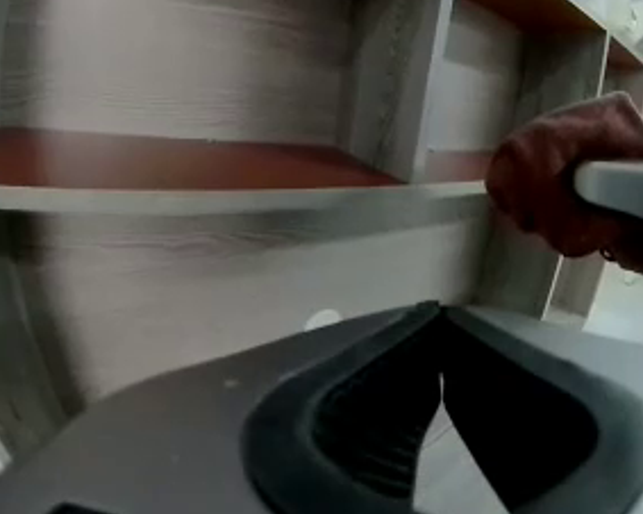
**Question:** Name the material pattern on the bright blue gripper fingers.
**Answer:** The gripper fingers are black, not blue.

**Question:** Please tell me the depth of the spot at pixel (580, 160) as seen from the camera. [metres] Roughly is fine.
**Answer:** 0.15 m

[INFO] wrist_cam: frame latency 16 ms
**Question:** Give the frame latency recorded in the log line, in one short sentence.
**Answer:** The frame latency is 16 ms.

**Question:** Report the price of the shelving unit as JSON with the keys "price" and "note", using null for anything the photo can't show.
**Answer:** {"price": null, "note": "The photo doesn't show what the shelving unit costs."}

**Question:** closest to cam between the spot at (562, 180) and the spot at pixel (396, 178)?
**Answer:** the spot at (562, 180)

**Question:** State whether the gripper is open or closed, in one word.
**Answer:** Closed

